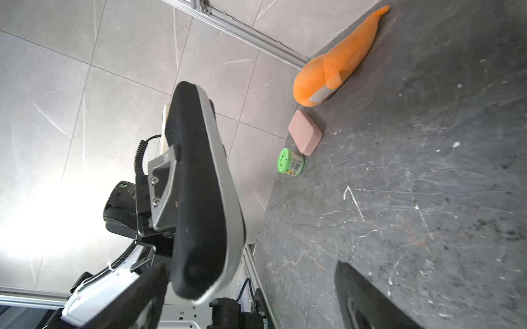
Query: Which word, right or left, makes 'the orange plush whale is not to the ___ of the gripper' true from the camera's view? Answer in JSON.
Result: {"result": "left"}
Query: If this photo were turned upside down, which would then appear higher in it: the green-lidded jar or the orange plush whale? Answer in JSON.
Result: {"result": "the green-lidded jar"}
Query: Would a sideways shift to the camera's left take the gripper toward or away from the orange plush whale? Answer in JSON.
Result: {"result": "away from"}
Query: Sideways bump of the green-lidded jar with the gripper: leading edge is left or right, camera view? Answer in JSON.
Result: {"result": "right"}
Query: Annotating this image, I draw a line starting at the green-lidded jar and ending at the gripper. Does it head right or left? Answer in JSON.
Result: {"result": "left"}
